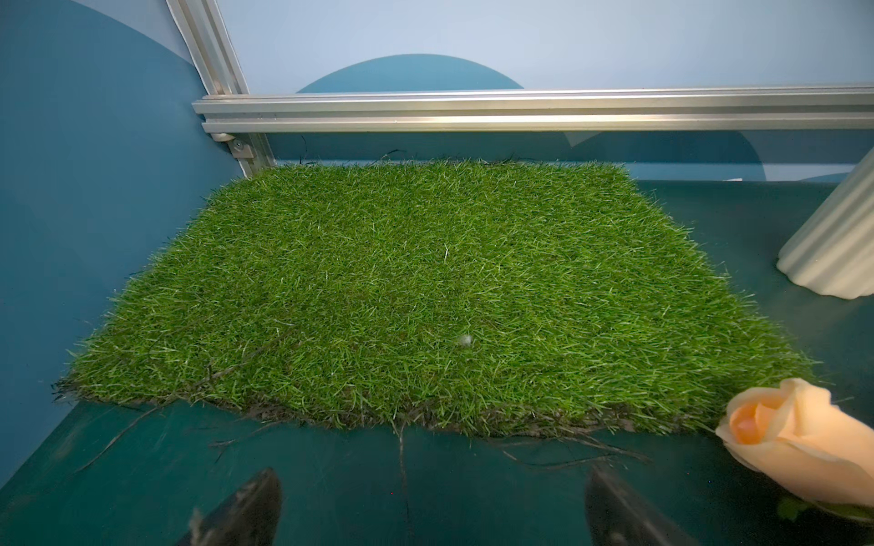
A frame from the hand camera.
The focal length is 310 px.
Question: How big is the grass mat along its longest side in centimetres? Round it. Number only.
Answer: 48

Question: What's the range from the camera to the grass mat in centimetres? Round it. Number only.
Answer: 23

